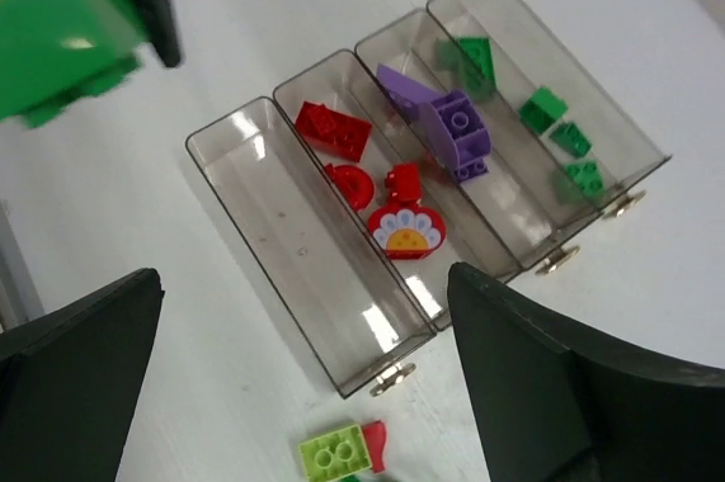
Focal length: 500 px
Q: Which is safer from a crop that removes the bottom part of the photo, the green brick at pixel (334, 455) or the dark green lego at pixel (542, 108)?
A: the dark green lego
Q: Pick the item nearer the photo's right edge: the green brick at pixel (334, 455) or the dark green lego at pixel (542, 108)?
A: the dark green lego
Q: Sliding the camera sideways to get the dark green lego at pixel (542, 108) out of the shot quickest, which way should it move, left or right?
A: left
